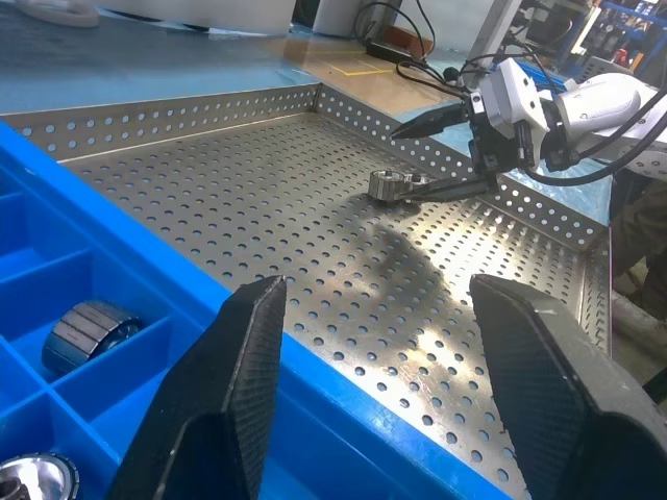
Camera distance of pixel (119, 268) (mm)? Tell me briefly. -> Pixel (119, 268) is at a depth of 182 mm.
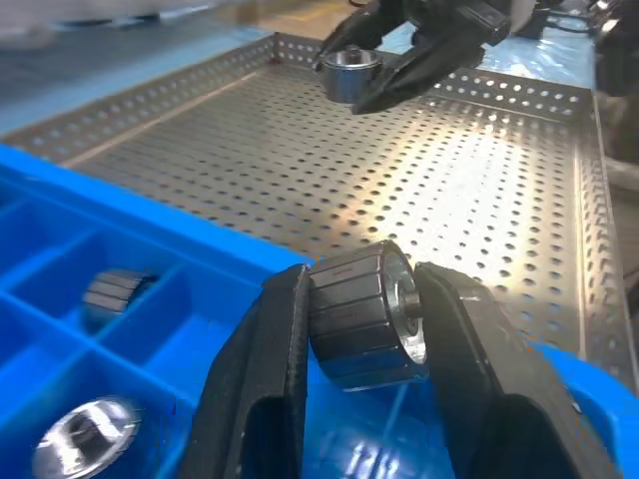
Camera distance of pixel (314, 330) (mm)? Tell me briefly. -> Pixel (314, 330) is at a depth of 93 mm.
